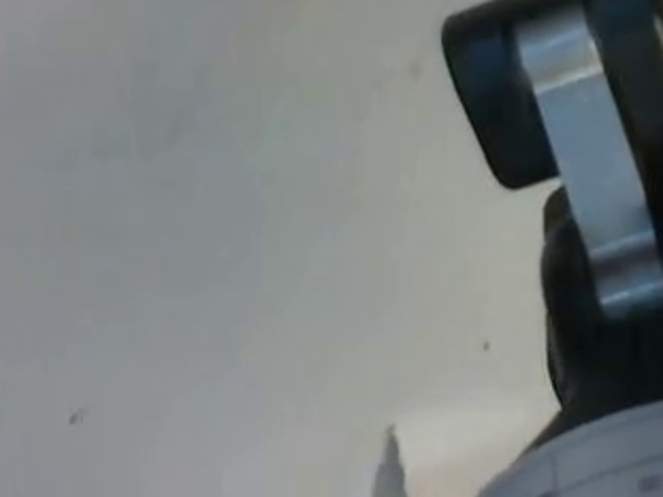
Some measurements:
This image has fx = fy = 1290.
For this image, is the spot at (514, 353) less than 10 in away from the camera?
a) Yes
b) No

b)

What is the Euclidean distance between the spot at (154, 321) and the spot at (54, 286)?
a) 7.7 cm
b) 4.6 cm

b)

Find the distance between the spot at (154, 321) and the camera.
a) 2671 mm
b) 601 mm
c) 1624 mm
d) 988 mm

b)

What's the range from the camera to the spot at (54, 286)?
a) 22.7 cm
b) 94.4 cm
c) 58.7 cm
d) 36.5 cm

c)

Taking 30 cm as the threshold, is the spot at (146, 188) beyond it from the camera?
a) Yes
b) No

a)

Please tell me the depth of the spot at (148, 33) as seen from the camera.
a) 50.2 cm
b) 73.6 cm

a)

